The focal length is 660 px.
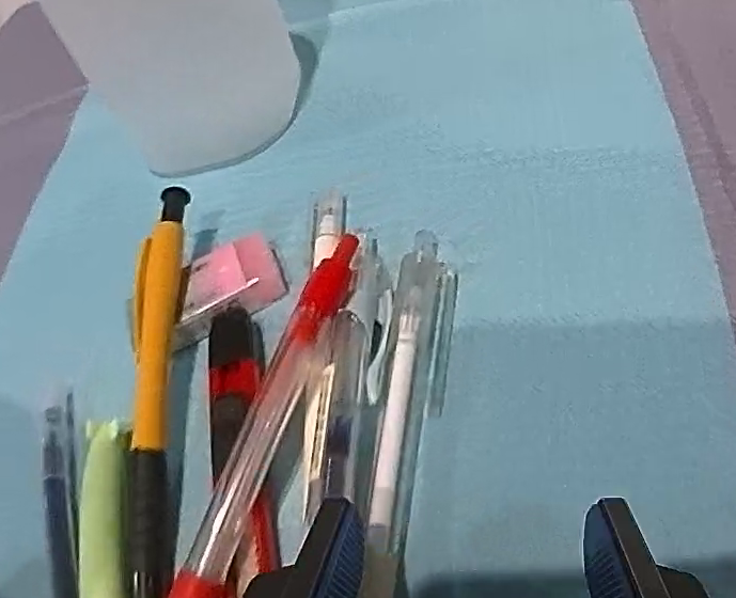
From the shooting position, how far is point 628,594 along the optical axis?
79mm

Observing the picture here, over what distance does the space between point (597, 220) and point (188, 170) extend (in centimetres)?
14.4

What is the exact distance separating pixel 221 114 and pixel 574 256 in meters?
0.125

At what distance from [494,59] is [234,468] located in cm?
16.8

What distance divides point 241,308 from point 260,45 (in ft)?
0.307

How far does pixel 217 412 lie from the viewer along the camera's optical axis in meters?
0.162

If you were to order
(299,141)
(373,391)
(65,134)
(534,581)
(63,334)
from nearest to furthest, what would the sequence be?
(534,581)
(373,391)
(63,334)
(299,141)
(65,134)

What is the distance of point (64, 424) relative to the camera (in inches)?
7.25

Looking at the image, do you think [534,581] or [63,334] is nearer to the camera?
[534,581]

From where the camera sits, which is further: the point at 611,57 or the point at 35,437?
the point at 611,57

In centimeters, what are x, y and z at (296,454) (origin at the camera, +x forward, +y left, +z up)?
(15.0, 1.7, -3.6)

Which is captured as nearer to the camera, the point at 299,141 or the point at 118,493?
the point at 118,493

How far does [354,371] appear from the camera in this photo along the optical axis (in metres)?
0.157

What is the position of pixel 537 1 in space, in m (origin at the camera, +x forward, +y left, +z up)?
(0.244, -0.065, 0.123)

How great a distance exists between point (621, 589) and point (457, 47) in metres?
0.207

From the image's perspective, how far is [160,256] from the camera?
0.181 m

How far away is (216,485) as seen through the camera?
145 millimetres

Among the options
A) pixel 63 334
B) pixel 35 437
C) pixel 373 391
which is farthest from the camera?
pixel 63 334

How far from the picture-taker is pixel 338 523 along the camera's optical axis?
4.22 inches

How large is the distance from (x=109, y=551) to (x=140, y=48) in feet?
0.474

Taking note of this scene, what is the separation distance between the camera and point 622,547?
8.9 centimetres

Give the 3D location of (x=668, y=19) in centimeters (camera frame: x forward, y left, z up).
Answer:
(21.9, -11.1, 11.1)

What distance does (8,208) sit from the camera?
0.864ft
